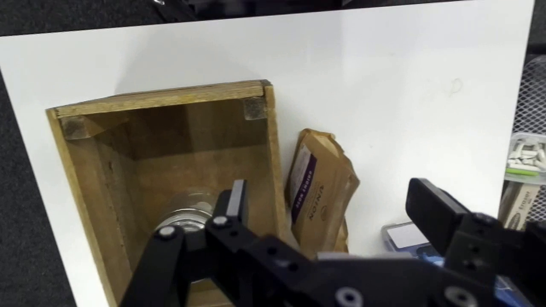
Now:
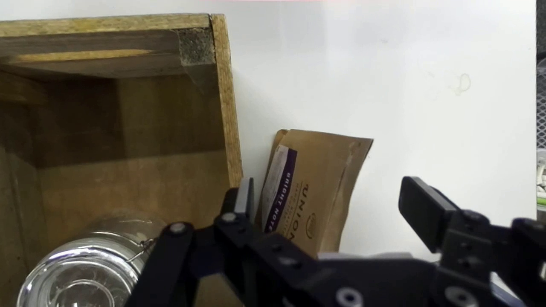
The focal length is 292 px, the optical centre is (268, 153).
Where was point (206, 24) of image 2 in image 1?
[261, 94]
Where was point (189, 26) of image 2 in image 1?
[250, 95]
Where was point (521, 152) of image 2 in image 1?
[497, 140]
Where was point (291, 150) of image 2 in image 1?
[312, 155]
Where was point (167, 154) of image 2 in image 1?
[221, 148]
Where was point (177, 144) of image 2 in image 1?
[228, 141]
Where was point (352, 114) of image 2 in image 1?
[361, 115]
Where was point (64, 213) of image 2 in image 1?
[154, 189]
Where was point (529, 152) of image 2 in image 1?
[504, 140]
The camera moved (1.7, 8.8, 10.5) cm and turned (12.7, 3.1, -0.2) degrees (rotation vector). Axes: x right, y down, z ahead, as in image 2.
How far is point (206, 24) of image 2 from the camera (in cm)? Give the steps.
Match in image 1: (261, 94)
Lens distortion: small
With the camera's turn undone = (261, 94) rotated by (-12.7, -3.1, 0.2) degrees = (245, 159)
Parallax in y = 159 − 24 = 135 px
Pixels from centre = 159 − 153 = 6 px
Depth = (focal length × move down − pixels from centre × move ahead) ÷ parallax = (292 × 8.8 − 6 × 10.5) ÷ 135 = (2569.6 − 63) ÷ 135 = 2506.6 ÷ 135 = 18.6 cm
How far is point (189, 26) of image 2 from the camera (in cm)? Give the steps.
Match in image 1: (250, 95)
Lens distortion: small
With the camera's turn undone = (250, 95) rotated by (-12.7, -3.1, 0.2) degrees = (235, 160)
Parallax in y = 160 − 26 = 134 px
Pixels from centre = 160 − 153 = 7 px
Depth = (focal length × move down − pixels from centre × move ahead) ÷ parallax = (292 × 8.8 − 7 × 10.5) ÷ 134 = (2569.6 − 73.5) ÷ 134 = 2496.1 ÷ 134 = 18.6 cm
